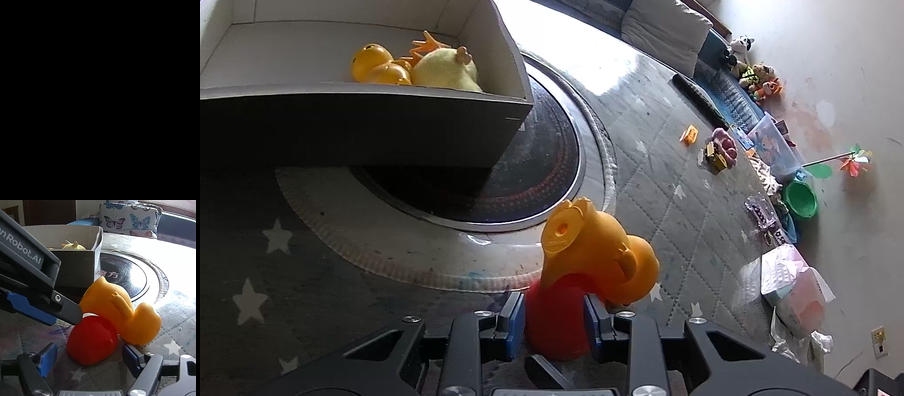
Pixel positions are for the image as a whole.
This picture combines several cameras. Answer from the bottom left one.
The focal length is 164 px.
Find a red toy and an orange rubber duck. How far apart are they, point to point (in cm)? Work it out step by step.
Red toy: pixel (92, 341), depth: about 15.3 cm
Orange rubber duck: pixel (124, 314), depth: about 16.0 cm
Difference in the image plane: about 4.1 cm
Depth difference = 16.0 - 15.3 = 0.7 cm
Distance = sqrt(difference in the image plane^2 + depth difference^2) = sqrt(4.1^2 + 0.7^2) = 4.2 cm
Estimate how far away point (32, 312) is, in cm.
15.2
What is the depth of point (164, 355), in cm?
16.5
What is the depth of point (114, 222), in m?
1.449
